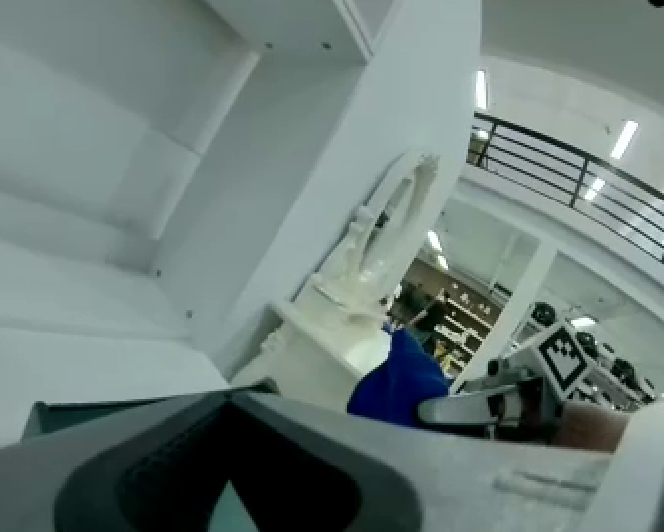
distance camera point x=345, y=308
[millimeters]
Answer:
1092 millimeters.
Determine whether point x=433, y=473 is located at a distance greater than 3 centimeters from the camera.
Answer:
Yep.
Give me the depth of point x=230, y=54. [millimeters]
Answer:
456 millimeters.
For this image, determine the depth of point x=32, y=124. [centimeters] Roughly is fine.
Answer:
25 centimeters.
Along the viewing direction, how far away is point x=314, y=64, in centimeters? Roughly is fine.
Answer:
43 centimeters.
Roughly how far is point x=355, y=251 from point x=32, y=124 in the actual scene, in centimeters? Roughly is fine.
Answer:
105 centimeters.
